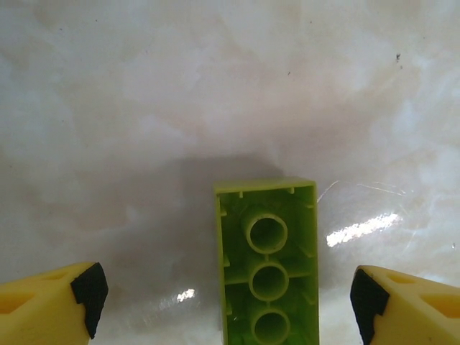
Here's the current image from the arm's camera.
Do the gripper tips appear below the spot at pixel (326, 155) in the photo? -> yes
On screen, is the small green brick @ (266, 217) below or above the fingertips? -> above
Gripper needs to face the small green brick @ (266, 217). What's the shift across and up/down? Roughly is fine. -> 12 mm to the right / 21 mm up
